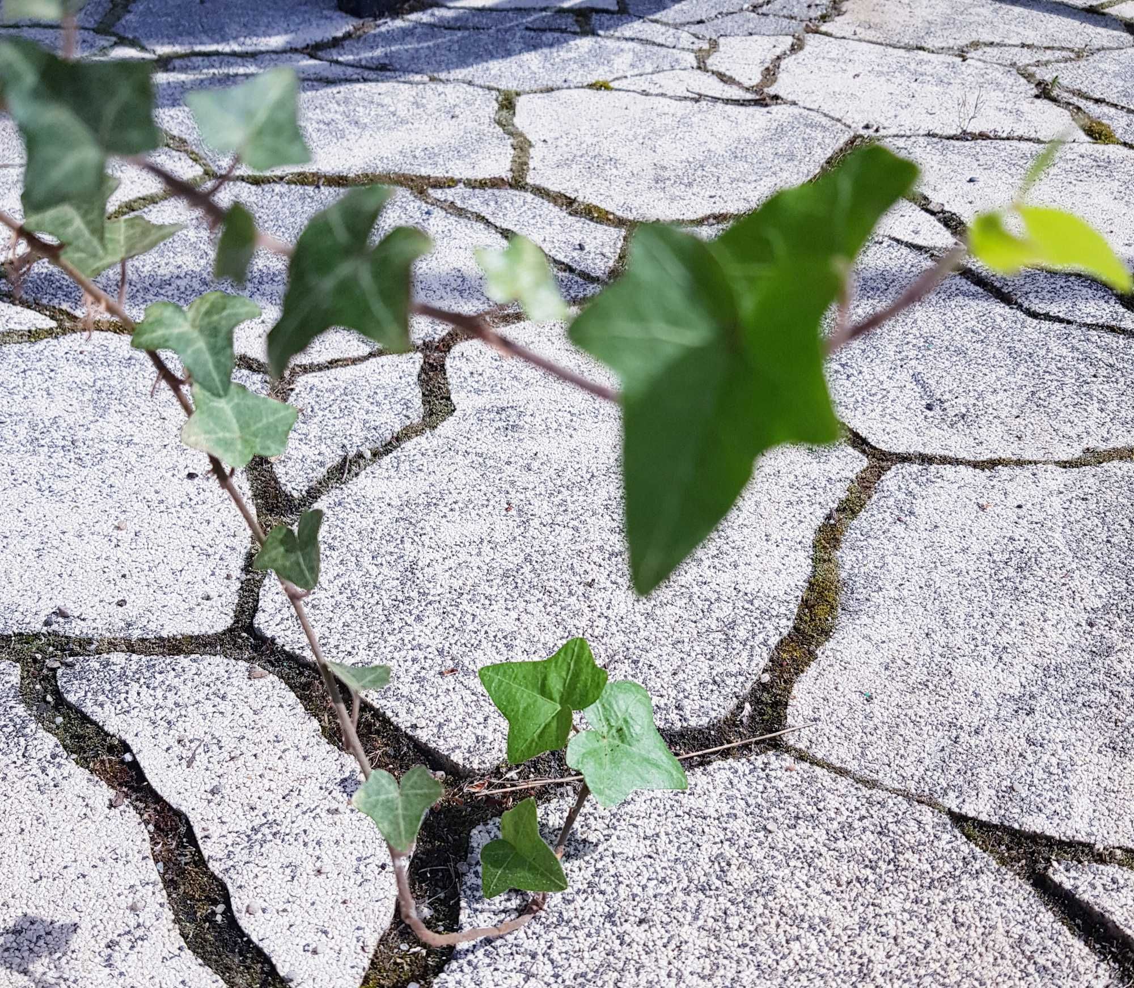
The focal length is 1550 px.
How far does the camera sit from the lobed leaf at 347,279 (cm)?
Estimated at 27.8 centimeters.
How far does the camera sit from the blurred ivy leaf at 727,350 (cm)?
Estimated at 23.9 centimeters.
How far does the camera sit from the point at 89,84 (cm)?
Estimated at 28.3 centimeters.
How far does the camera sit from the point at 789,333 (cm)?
Estimated at 23.4 centimeters.
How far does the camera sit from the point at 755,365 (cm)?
Estimated at 23.6 centimeters.
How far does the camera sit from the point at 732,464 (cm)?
Estimated at 23.3 centimeters.
